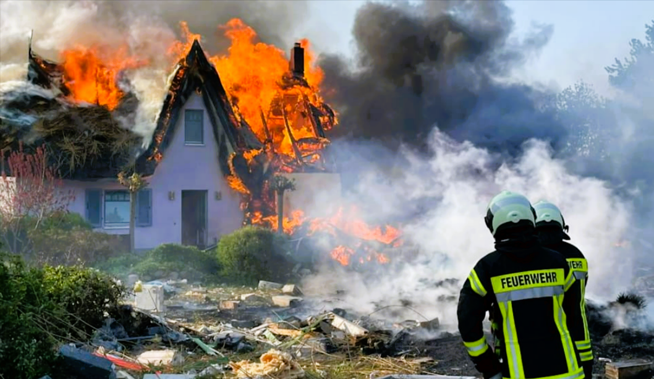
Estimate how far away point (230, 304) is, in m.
12.37
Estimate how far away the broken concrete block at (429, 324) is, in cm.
977.0
